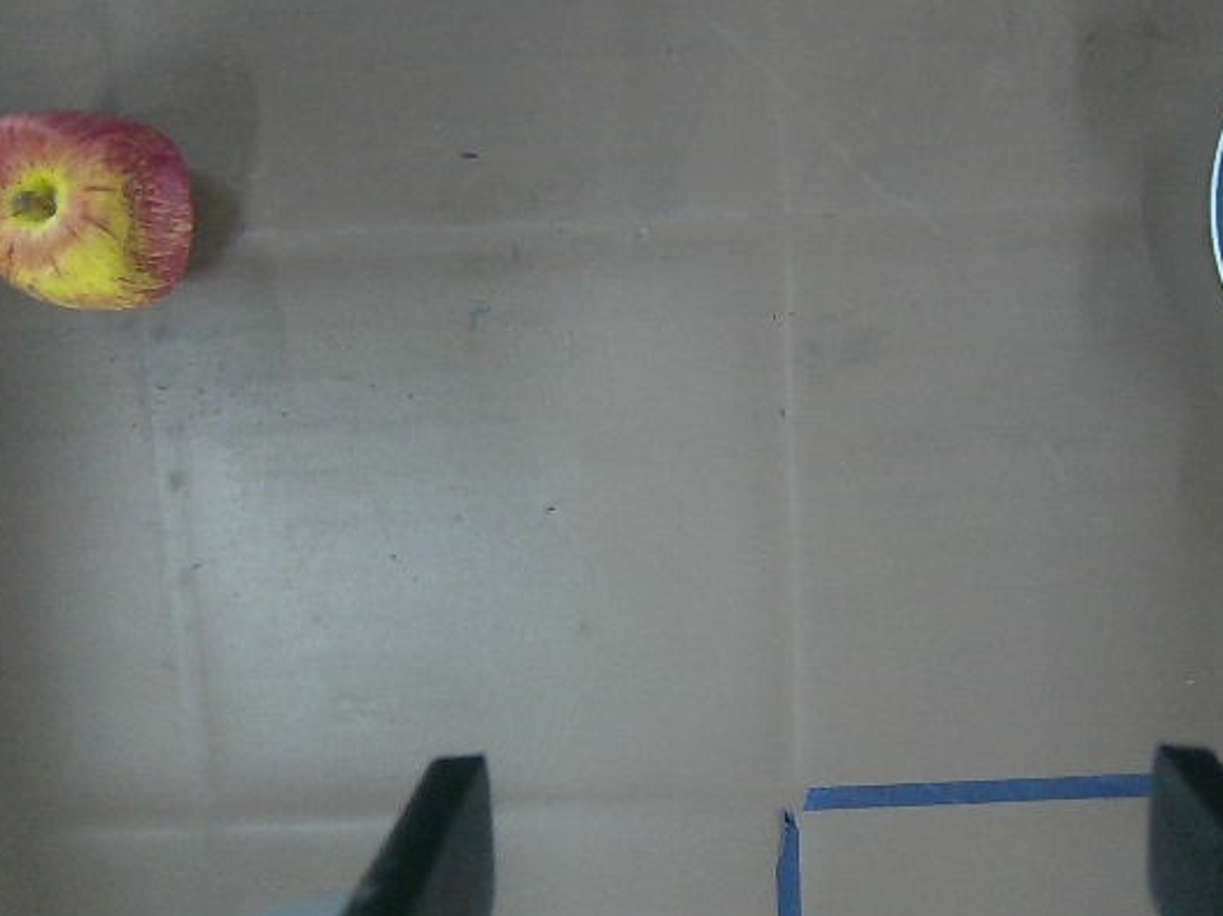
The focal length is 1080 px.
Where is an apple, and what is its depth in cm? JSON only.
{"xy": [85, 208], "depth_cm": 35.1}
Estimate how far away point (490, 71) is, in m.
0.407
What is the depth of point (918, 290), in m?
0.420
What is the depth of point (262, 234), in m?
0.414
